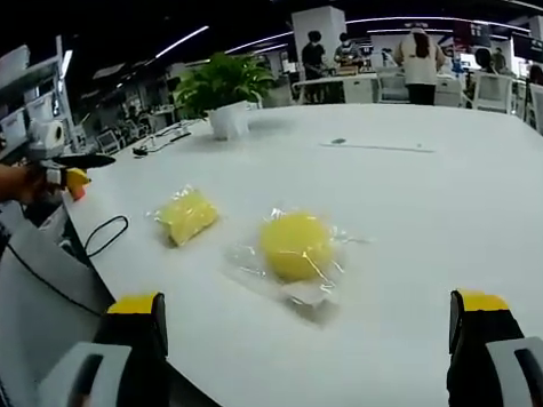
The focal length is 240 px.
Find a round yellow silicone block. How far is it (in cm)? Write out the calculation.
Pixel: (295, 240)
Edges: (265, 253), (330, 239)
Apparent size = √((330 − 265)² + (253 − 239)²) = 66 px
Real size ≈ 7.2 cm
Depth = focal length × real size / apparent size = 240 × 7.2 / 66 = 26.2 cm
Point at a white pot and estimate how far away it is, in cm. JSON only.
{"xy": [229, 120], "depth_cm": 80.8}
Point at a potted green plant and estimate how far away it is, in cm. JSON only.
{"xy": [216, 90], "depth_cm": 73.9}
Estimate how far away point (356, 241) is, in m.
0.294
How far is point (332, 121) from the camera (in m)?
0.859
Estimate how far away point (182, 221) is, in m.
0.337
